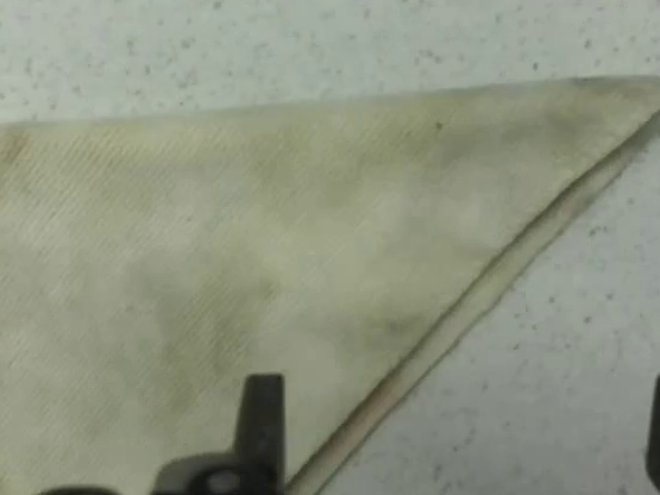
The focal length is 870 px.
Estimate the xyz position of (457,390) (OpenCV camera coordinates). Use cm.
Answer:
(4.2, 4.8, 28.9)

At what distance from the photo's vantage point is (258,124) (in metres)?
0.276

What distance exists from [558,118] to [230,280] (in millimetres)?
115

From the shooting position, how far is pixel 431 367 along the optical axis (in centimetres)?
28.7

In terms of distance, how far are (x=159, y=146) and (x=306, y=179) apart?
0.047 m

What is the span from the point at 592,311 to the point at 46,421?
0.185m

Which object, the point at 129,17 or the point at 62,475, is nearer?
the point at 129,17

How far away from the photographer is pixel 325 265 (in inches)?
11.11

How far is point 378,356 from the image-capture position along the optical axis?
287 millimetres

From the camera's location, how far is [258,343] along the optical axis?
28.7 centimetres

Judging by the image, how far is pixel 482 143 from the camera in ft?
0.900

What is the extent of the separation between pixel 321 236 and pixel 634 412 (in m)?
0.119

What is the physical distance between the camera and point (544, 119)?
0.897 feet

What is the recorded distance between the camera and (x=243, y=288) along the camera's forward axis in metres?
0.284

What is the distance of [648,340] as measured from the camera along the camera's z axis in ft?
0.937

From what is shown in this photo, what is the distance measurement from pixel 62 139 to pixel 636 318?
192mm

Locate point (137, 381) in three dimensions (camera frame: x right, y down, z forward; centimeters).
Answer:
(-6.5, 4.5, 28.9)

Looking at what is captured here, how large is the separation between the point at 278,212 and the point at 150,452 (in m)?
0.094

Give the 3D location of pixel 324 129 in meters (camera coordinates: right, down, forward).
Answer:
(-0.002, -0.037, 0.276)
